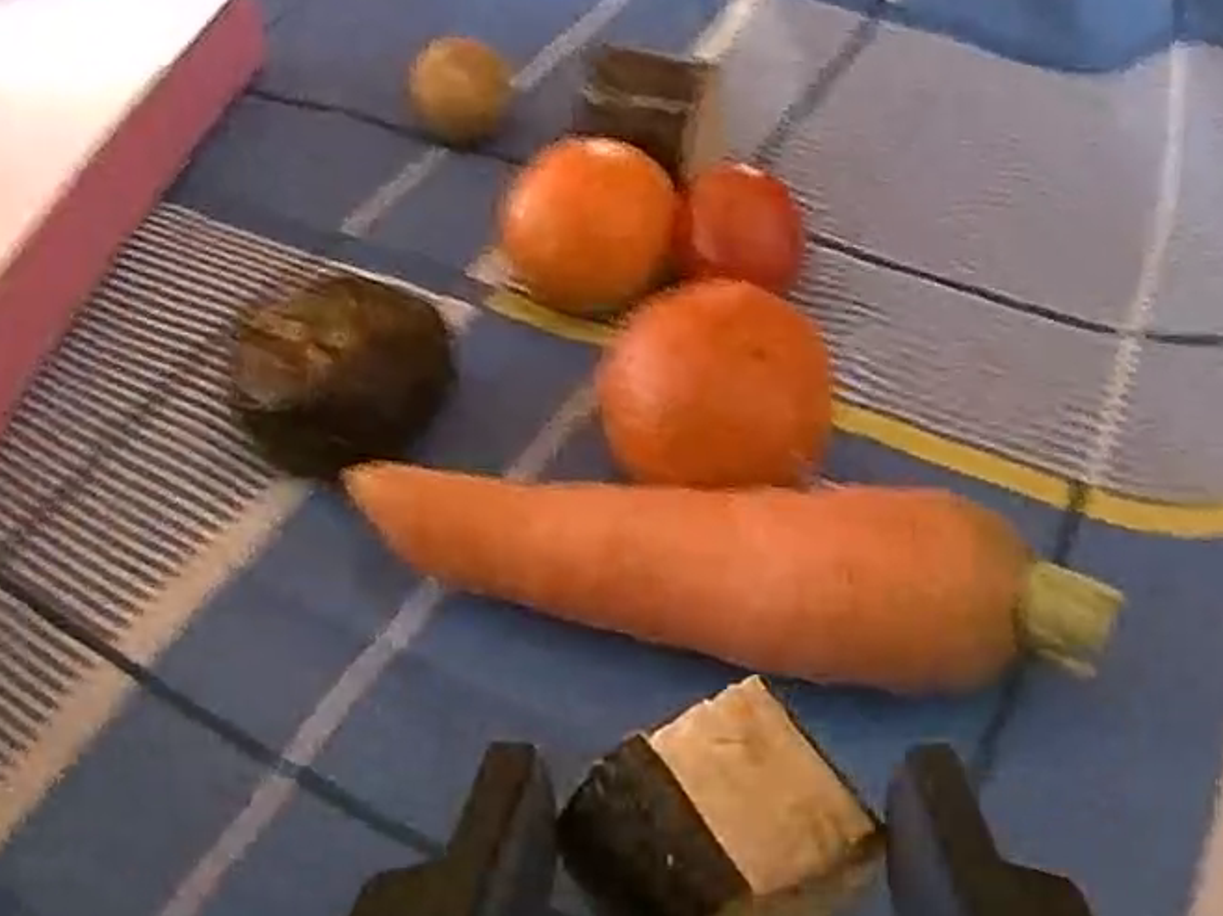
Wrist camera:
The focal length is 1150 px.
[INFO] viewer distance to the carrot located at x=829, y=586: 16 centimeters
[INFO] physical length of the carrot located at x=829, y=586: 11 centimeters
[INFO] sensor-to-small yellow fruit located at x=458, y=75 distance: 27 centimeters
